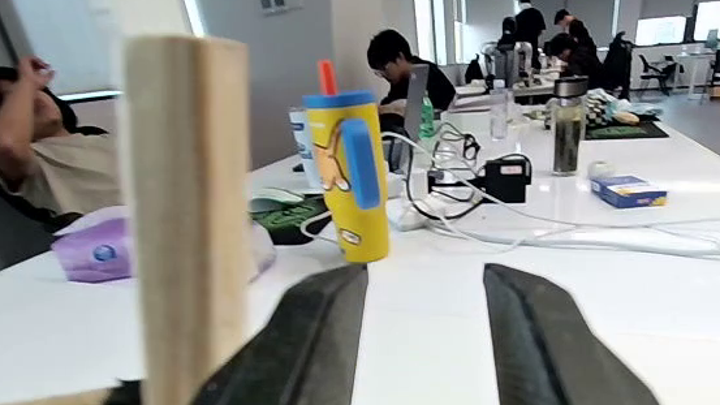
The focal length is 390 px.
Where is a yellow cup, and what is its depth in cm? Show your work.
Position in the image: (344, 120)
Edges: (322, 182), (386, 170)
Size in pixels = sqrt((386 - 322)^2 + (182 - 170)^2) = 65 px
Actual size ≈ 7.2 cm
Distance from the camera = focal length * actual size / size in pixels = 390 * 7.2 / 65 = 43.2 cm
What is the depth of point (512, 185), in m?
0.590
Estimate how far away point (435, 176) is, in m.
0.672
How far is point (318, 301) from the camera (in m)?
0.078
